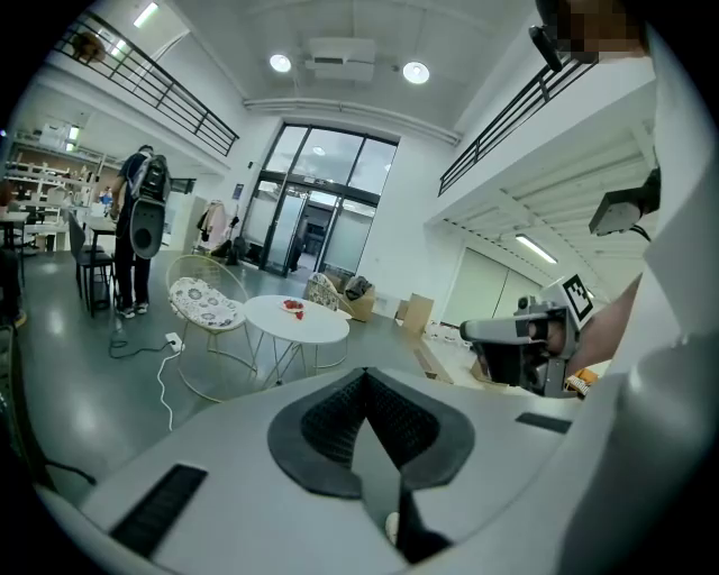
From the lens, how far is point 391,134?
352.1 centimetres

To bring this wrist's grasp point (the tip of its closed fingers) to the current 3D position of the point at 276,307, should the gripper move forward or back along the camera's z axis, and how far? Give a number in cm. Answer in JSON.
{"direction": "forward", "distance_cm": 64.5}

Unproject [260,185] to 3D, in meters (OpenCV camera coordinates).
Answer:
(-2.900, -2.894, 4.011)

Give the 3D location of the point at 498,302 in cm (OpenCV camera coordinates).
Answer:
(392.9, 45.2, 412.7)

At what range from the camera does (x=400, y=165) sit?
367.9 cm

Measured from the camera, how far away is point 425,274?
3970mm

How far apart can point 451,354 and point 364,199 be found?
13.640 feet

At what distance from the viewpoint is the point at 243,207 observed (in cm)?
381.1

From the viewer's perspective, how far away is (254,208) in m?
4.101

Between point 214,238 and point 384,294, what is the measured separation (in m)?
4.536

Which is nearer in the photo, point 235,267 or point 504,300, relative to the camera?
point 235,267

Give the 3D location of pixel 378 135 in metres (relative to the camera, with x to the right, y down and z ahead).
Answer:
(0.442, -4.140, 3.713)

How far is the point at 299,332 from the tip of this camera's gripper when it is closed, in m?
0.560

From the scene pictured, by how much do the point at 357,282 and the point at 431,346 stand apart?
2.067 metres

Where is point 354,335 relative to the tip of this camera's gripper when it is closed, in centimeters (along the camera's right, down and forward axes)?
(-11.5, 65.3, 231.7)

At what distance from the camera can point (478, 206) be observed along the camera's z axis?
2415mm

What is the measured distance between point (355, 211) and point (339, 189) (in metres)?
0.721

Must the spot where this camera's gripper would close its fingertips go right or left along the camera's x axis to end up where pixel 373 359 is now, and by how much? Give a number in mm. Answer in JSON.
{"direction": "right", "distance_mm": 131}

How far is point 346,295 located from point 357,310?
1.113 feet

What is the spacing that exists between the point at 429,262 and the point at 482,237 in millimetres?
1690

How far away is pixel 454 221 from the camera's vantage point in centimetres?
364.4

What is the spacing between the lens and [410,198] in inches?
148.21

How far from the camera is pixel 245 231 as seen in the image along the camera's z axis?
4175 mm
